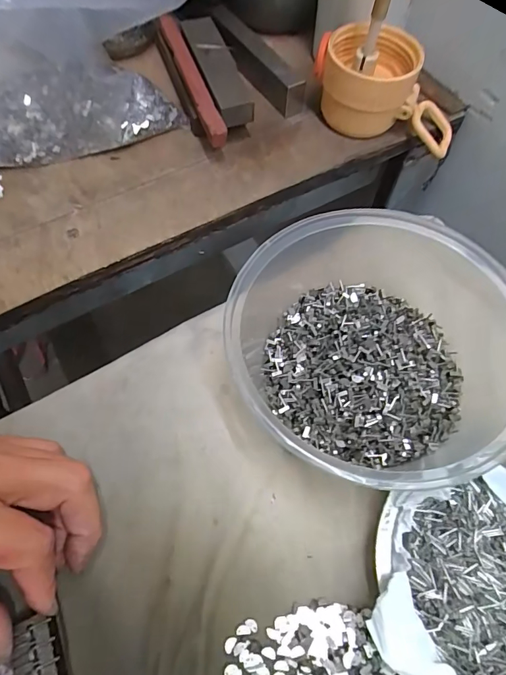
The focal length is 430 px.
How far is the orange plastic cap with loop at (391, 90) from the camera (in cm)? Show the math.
Edges: (364, 21), (364, 139)
Physical size ≈ 8.2 cm
Apparent size = 139 − 21 = 118 px
Depth = focal length × physical size / apparent size = 430 × 8.2 / 118 = 29.9 cm
